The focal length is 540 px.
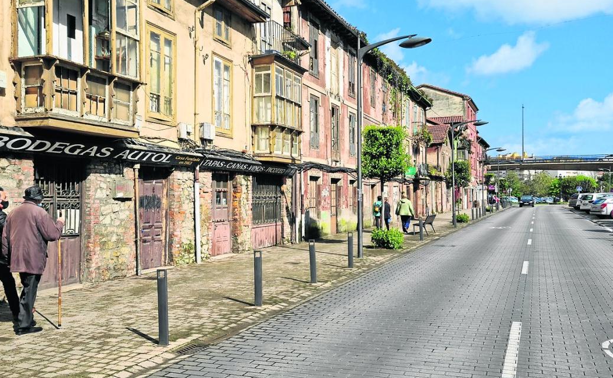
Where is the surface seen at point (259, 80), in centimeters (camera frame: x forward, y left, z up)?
(1739, 153, 351)

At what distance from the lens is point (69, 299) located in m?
9.18

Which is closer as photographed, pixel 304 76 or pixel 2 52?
pixel 2 52

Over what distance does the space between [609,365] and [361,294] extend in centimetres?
483

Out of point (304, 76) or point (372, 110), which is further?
point (372, 110)

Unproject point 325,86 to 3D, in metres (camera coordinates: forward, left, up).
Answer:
(23.29, -0.80, 4.44)

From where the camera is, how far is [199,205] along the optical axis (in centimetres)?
1437

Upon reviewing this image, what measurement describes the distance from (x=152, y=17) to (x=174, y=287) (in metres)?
6.42

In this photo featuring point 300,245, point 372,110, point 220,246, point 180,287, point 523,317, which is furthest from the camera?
point 372,110

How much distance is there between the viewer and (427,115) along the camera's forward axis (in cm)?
6568

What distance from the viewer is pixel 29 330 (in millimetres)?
6832

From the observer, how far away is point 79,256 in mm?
10732

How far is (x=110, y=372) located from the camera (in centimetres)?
539

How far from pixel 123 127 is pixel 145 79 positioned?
222 centimetres

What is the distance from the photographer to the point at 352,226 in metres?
26.8

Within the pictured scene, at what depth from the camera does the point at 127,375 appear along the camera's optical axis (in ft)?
17.5

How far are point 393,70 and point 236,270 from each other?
902 inches

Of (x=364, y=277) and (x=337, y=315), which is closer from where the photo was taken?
(x=337, y=315)

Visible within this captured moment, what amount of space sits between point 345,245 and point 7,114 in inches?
506

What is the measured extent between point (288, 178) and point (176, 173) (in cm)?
723

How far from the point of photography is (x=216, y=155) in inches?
581

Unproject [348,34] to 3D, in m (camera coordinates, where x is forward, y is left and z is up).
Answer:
(25.34, -1.94, 7.26)

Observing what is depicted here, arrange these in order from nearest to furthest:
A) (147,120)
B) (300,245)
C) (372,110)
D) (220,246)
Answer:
(147,120)
(220,246)
(300,245)
(372,110)
